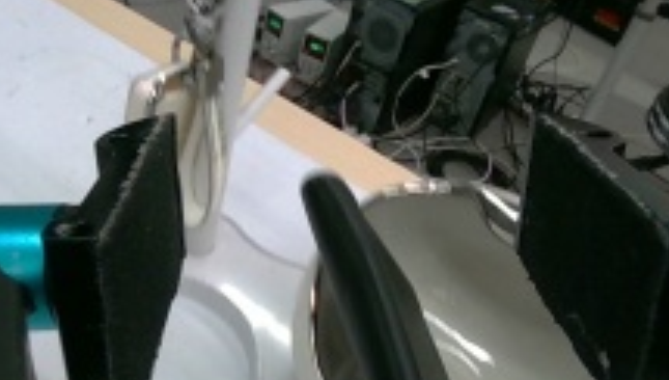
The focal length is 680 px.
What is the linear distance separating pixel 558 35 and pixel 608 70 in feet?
3.288

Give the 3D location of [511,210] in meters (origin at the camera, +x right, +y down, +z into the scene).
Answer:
(0.074, 0.009, 0.291)

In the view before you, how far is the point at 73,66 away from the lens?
0.501 meters

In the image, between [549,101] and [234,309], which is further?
[549,101]

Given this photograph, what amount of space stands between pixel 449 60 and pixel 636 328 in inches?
68.02

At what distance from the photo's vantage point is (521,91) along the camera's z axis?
2091 mm

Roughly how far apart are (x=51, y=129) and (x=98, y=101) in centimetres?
4.8

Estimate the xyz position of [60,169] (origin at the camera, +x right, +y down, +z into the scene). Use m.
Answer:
(-0.169, -0.012, 0.408)

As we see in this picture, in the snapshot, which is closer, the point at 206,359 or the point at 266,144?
the point at 206,359

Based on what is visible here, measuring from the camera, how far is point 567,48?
2603 mm

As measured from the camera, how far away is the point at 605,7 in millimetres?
2783

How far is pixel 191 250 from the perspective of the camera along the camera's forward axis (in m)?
0.360

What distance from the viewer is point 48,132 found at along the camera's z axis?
1.425 ft

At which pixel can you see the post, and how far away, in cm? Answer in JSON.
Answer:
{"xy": [241, 17], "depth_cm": 29.0}

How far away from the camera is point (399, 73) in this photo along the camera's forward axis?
1694 millimetres

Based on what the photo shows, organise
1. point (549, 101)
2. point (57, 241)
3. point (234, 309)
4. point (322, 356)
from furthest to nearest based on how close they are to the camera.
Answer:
1. point (549, 101)
2. point (234, 309)
3. point (322, 356)
4. point (57, 241)

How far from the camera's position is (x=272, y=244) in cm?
38.9

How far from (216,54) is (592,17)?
2.831m
